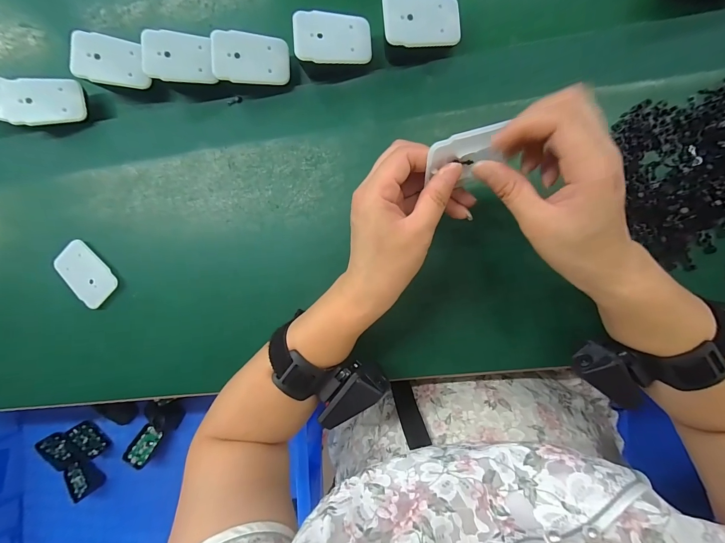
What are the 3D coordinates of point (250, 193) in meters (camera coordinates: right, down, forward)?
(-0.113, -0.079, 0.324)

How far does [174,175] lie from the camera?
332 mm

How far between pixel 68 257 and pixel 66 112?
5.65 inches

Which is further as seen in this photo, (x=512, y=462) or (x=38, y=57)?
(x=38, y=57)

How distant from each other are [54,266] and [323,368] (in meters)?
0.311

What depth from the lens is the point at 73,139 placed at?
1.138 ft

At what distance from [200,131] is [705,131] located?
0.460 metres

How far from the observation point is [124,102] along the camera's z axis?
0.349 metres

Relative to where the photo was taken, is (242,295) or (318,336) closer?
(318,336)

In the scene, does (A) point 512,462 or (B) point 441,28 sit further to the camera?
(B) point 441,28

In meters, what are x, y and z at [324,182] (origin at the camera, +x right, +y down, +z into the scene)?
(-0.037, -0.088, 0.317)

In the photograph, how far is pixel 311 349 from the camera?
0.243 meters

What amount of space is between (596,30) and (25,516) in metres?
1.112

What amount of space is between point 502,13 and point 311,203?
24.6 centimetres

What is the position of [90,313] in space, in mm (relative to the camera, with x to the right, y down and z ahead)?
(-284, 43, 337)

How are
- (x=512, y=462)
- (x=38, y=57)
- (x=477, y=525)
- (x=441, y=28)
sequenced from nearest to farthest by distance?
(x=477, y=525) < (x=512, y=462) < (x=441, y=28) < (x=38, y=57)

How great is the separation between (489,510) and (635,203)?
27.4 cm

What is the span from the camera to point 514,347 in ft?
0.992

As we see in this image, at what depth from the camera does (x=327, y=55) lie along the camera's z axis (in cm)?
28.7

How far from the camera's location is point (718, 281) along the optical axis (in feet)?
0.925

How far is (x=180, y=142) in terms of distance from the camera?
333mm

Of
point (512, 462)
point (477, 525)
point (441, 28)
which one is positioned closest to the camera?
point (477, 525)

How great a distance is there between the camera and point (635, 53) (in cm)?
29.5
